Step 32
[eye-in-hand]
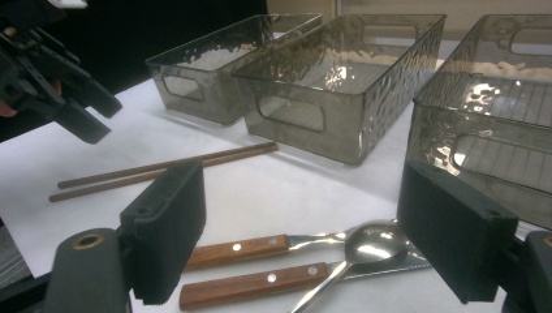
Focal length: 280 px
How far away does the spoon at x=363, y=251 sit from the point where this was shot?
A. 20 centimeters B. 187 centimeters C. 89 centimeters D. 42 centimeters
A
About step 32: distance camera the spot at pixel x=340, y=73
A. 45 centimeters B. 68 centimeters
A
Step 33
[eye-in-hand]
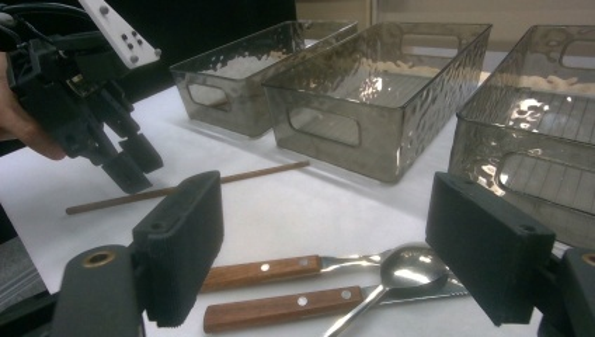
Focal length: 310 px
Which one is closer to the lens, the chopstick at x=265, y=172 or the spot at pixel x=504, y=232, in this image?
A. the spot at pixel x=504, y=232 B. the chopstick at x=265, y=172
A
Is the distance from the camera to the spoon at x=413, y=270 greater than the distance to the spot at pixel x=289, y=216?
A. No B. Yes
A
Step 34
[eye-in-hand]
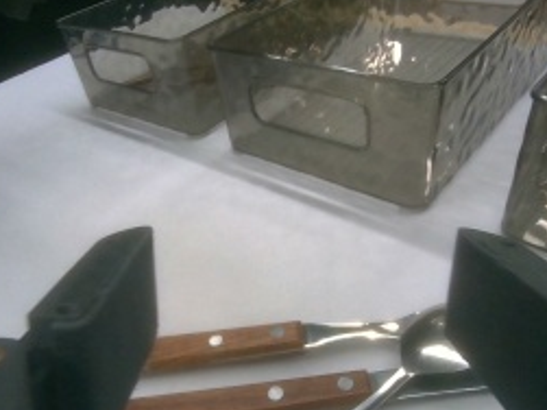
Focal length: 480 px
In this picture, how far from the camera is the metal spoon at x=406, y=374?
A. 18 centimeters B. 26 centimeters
A
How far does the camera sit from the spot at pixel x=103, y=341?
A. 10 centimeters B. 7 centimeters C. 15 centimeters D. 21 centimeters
B
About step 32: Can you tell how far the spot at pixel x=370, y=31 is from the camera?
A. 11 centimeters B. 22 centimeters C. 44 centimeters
C
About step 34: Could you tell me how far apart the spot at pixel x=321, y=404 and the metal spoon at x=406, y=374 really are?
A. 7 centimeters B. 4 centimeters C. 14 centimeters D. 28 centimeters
B
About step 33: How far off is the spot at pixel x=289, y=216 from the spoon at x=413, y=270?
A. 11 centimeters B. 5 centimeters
A
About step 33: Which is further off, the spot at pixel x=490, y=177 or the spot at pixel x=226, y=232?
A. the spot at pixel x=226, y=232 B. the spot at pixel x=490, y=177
A
